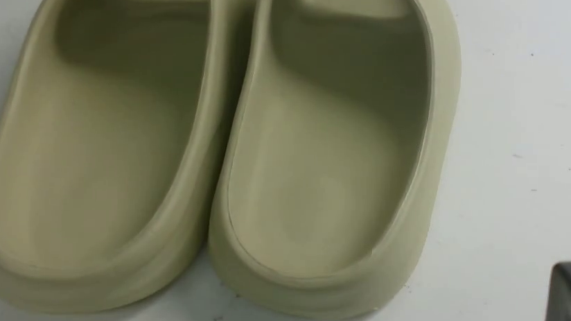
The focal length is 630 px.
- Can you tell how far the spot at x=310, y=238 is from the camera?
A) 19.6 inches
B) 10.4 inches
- B
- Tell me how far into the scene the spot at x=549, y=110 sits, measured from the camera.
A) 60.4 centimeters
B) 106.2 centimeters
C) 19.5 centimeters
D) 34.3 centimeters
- D
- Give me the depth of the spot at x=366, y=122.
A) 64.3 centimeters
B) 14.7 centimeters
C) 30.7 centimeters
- C
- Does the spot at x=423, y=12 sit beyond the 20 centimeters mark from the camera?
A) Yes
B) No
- A
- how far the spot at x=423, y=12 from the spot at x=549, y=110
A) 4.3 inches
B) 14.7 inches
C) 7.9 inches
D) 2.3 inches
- A
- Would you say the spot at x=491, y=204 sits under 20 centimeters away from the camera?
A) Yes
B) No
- B
